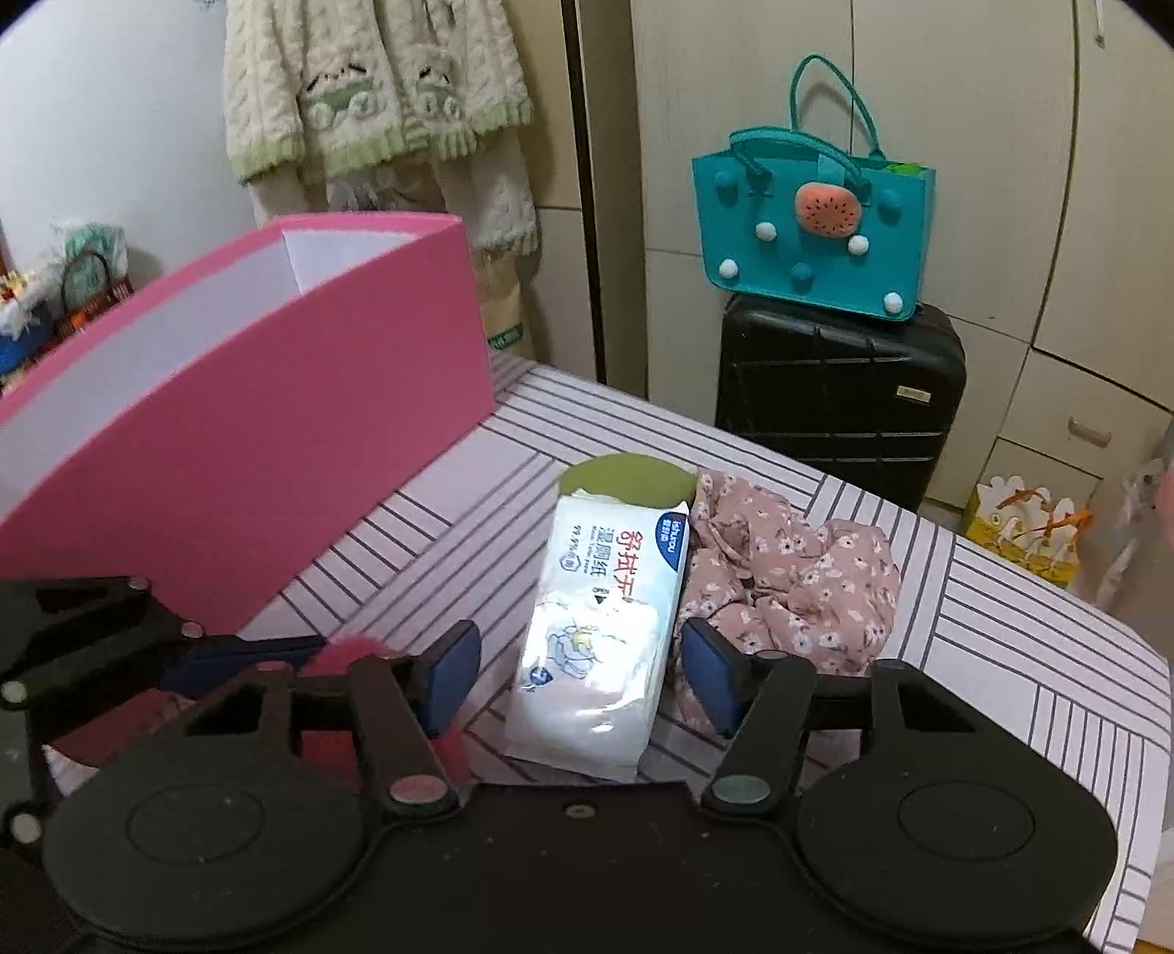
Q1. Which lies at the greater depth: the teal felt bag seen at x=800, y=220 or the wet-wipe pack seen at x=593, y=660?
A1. teal felt bag

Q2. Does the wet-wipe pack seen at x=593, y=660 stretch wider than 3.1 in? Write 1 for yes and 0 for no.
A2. 0

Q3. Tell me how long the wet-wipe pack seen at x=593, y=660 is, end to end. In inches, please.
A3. 3

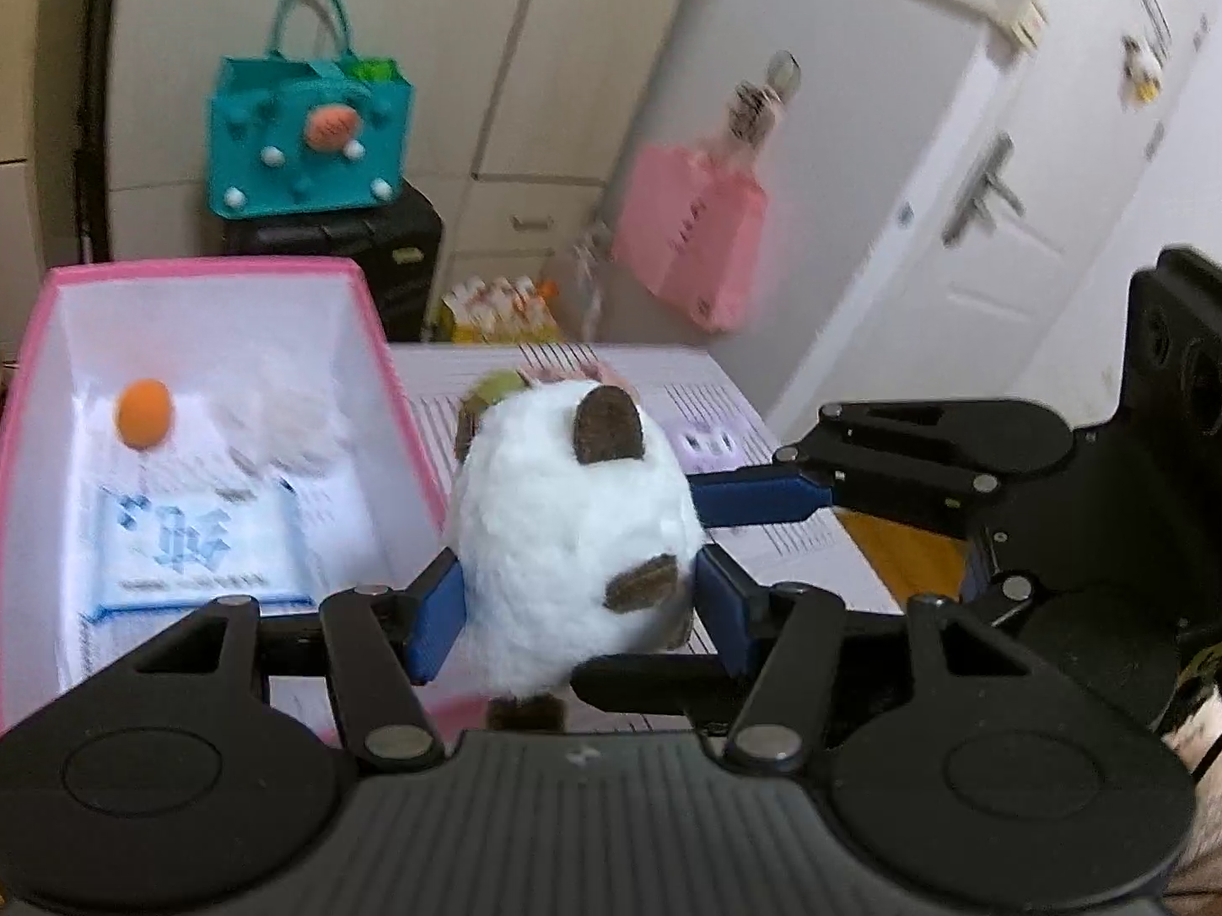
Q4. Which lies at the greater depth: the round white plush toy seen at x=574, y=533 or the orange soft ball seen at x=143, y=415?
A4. orange soft ball

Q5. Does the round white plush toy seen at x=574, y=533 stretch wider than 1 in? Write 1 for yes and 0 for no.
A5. 1

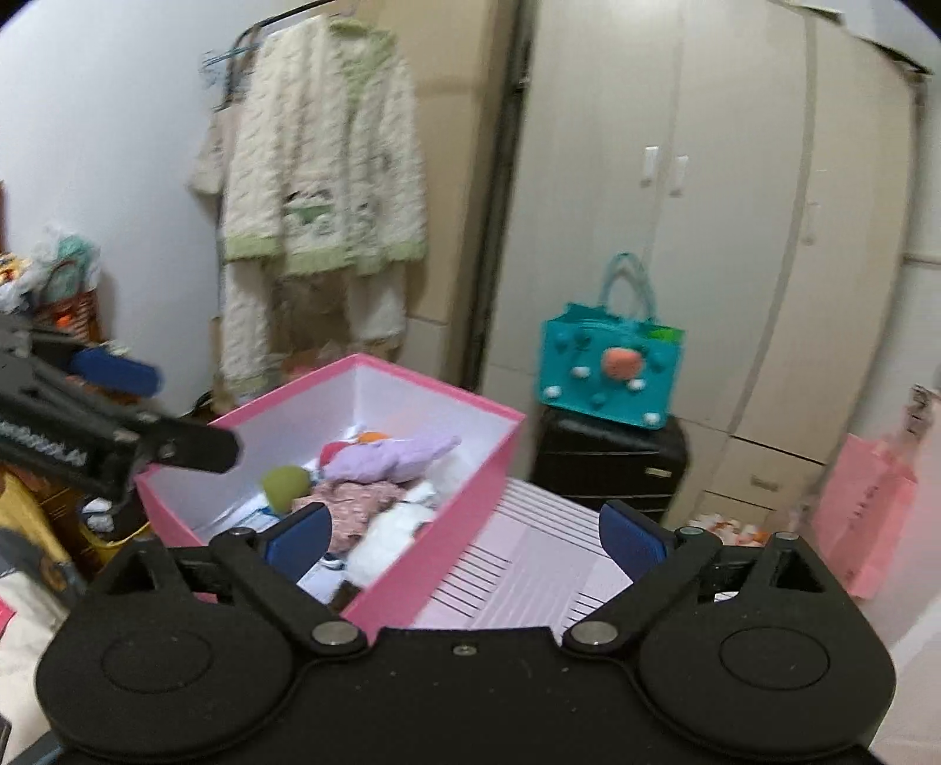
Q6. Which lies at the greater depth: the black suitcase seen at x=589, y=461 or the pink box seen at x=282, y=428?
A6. black suitcase

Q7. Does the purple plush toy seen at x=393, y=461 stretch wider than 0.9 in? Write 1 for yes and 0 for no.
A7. 1

